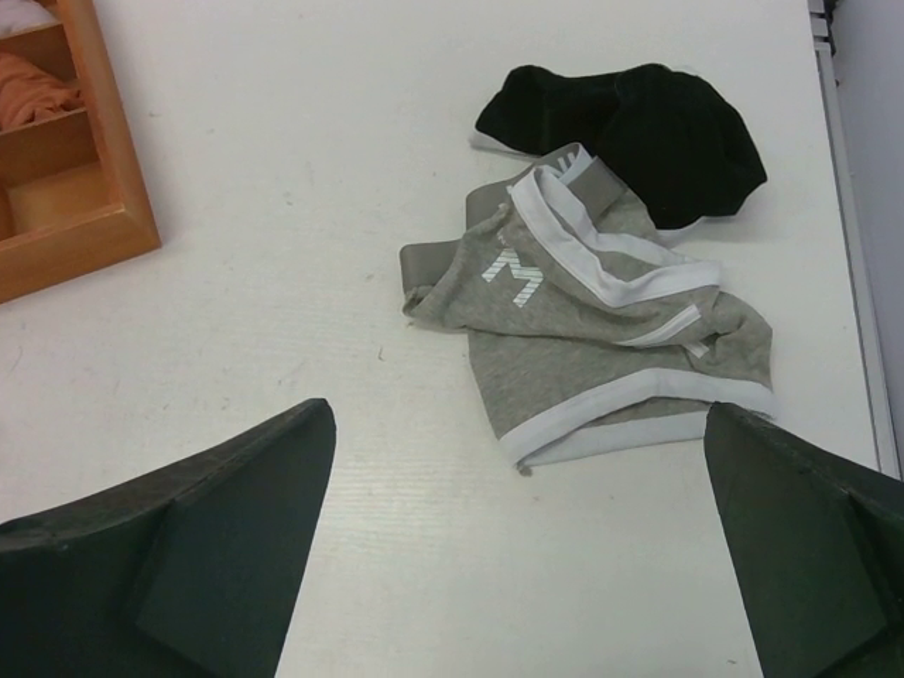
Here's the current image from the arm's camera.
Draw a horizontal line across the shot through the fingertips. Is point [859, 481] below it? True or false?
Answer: True.
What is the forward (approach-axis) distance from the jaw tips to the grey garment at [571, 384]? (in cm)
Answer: Close to 14.7 cm.
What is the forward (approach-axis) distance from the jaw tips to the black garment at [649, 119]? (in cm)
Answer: Close to 28.3 cm.
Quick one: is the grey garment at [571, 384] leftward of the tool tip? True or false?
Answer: false
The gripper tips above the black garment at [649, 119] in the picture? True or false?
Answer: False.
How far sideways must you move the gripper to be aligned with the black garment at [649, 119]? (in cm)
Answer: 8.1 cm to the right.
